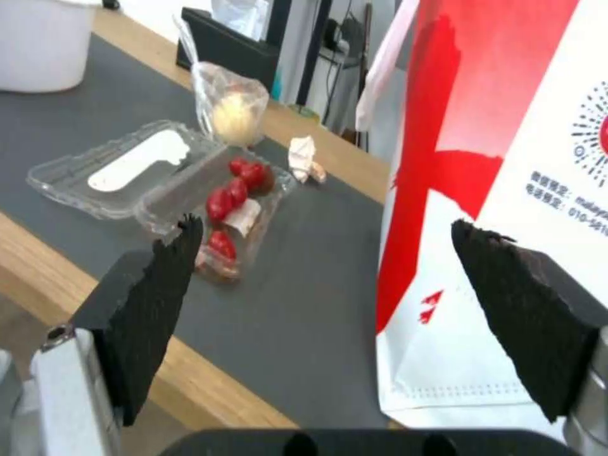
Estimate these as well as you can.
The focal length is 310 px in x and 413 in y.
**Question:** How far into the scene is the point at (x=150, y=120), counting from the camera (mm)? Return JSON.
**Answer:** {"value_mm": 439}

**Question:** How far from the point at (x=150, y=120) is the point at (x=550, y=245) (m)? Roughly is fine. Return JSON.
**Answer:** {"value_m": 0.47}

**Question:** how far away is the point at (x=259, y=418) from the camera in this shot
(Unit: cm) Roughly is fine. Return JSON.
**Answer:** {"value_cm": 21}

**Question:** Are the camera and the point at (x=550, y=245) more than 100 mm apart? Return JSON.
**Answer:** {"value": true}

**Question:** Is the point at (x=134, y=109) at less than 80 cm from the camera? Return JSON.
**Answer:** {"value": true}

